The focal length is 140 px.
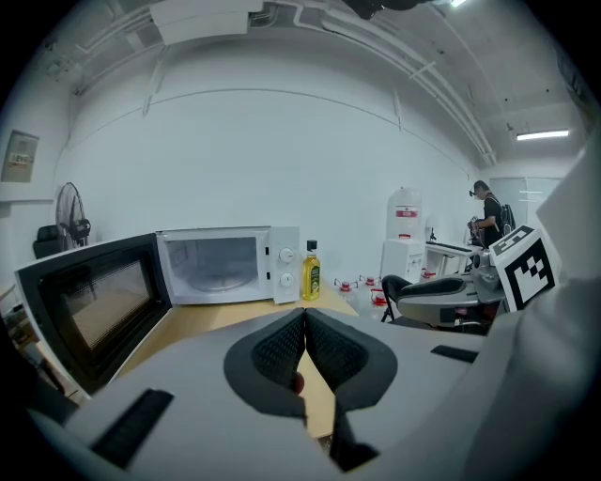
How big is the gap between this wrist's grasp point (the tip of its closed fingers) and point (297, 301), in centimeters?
36.8

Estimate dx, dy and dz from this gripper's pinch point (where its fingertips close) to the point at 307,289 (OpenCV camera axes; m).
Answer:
(0.011, 0.112, 0.338)

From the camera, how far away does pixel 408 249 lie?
104.0cm

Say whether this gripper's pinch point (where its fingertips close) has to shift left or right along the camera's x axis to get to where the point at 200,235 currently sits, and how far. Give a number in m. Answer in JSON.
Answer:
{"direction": "left", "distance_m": 0.284}

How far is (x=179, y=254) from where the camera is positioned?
444 millimetres

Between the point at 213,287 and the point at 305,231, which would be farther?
the point at 305,231

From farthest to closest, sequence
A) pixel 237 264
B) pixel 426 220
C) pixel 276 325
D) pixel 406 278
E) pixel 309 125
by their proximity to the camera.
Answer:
1. pixel 426 220
2. pixel 406 278
3. pixel 309 125
4. pixel 237 264
5. pixel 276 325

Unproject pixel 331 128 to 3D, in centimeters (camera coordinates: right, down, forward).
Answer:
(24.9, -94.3, 101.1)

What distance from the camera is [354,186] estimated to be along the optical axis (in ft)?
3.717

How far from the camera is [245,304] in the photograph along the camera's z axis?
1.349ft

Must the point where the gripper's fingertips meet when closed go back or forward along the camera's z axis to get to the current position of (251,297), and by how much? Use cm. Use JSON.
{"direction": "forward", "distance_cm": 30.4}

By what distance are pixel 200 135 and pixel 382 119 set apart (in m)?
1.733

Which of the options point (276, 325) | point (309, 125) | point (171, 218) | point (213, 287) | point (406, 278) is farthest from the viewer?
point (406, 278)

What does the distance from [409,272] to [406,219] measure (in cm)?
49.5

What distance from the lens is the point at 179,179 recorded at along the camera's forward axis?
788mm

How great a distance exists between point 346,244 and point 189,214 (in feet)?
4.089

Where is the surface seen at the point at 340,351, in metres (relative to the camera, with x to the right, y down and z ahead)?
(0.022, 0.064, 0.066)

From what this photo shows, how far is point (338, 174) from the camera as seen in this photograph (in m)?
1.081

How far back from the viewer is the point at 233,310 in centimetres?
37.8

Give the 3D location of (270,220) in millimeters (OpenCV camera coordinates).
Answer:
(-221, -136, 1001)

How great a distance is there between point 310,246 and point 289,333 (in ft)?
1.183

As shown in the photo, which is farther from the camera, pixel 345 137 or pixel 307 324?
pixel 345 137

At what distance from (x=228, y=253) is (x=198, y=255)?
141 millimetres

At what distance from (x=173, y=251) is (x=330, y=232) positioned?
100.4 cm

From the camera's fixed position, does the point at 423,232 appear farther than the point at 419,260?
Yes

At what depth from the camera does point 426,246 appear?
1.424 meters

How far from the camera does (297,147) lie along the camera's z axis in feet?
3.176
